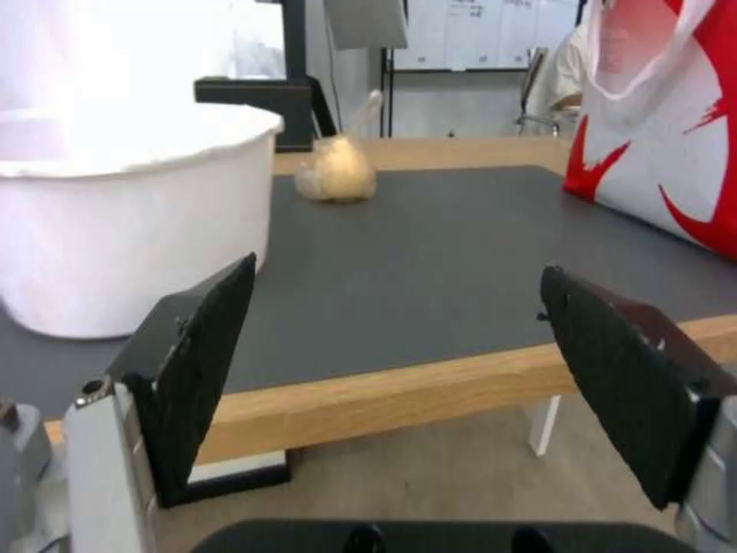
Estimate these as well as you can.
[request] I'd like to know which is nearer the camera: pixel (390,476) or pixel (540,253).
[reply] pixel (540,253)
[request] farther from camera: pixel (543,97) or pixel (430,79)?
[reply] pixel (430,79)
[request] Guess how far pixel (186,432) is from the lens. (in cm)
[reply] 8.8 cm
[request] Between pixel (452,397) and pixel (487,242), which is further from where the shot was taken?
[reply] pixel (487,242)
